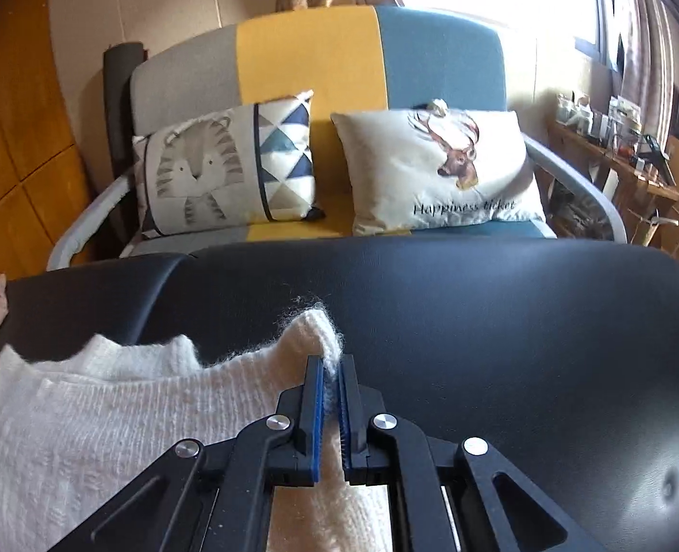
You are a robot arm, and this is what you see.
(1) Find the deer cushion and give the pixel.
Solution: <442, 163>
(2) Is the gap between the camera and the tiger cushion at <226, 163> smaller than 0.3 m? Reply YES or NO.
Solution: NO
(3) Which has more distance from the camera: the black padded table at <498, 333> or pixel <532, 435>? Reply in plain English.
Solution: I'd go with the black padded table at <498, 333>.
